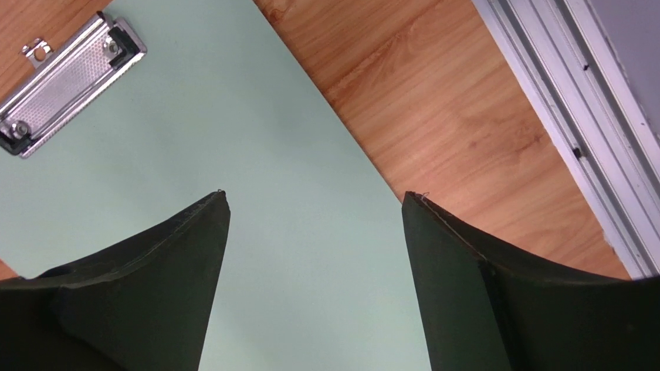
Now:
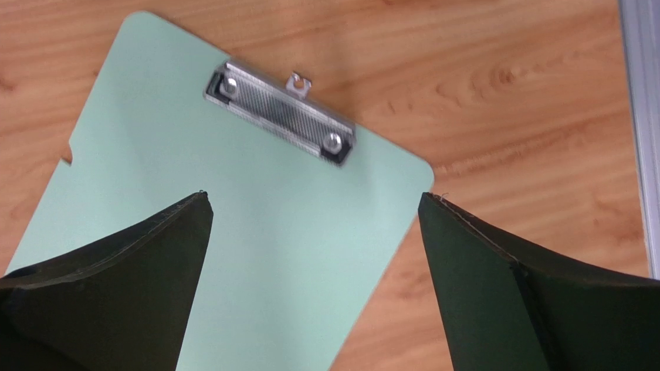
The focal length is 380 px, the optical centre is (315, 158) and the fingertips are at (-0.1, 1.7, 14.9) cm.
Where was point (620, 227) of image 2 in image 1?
[511, 138]
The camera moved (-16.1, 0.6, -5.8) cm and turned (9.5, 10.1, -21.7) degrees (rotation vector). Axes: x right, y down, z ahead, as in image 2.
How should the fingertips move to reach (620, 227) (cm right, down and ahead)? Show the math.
In image 1: (511, 138)
Lens distortion: small
With the camera's turn undone = (511, 138) rotated by (-9.5, -10.1, 21.7) degrees = (419, 257)
Parallax in x = 419 - 620 = -201 px
Pixels from centre = 419 - 315 = 104 px
Depth = (focal length * move right - pixels from centre * move ahead) / parallax = (380 * (-16.1) - 104 * (-5.8)) / (-201) = (-6118 - (-603.2)) / (-201) = -5514.8 / (-201) = 27.4 cm
Right of the camera ~ 22.3 cm
Down from the camera ~ 5.0 cm
From the fingertips = (right, down, depth) - fingertips = (22.3, 5.0, 27.4) - (-0.1, 1.7, 14.9) = (22.4, 3.3, 12.5) cm
Would the fingertips close on that exact spot? no
